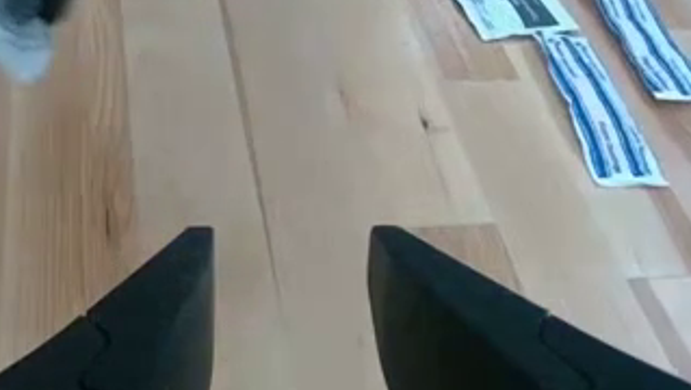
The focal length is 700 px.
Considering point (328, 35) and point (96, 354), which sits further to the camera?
point (328, 35)

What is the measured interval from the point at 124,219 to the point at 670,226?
218 mm

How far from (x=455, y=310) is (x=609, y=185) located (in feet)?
0.82

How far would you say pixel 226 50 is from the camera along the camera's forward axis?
0.29 m

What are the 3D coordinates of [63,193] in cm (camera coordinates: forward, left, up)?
(23.3, 9.8, 0.0)

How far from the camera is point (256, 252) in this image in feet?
0.80

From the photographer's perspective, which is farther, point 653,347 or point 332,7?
point 332,7

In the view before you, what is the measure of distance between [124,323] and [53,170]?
18.6cm

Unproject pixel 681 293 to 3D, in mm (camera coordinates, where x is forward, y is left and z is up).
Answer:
(289, -124, -36)

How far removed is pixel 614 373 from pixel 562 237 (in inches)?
8.95

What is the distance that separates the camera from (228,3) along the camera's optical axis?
31.2 cm

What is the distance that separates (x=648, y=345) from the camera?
0.27 m

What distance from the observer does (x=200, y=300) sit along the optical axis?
8.4cm

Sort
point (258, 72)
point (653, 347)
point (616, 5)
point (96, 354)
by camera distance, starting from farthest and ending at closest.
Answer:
point (616, 5), point (258, 72), point (653, 347), point (96, 354)

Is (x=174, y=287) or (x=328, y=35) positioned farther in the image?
(x=328, y=35)

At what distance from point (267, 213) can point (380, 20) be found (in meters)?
0.13

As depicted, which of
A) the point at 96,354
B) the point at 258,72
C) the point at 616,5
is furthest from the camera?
the point at 616,5

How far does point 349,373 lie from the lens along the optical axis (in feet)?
0.75

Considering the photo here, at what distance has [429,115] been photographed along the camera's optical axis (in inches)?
12.05

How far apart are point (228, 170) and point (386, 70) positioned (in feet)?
0.31

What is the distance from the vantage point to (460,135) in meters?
0.30

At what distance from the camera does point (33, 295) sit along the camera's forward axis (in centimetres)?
21.1

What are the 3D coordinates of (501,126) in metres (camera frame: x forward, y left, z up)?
(0.315, -0.065, 0.030)
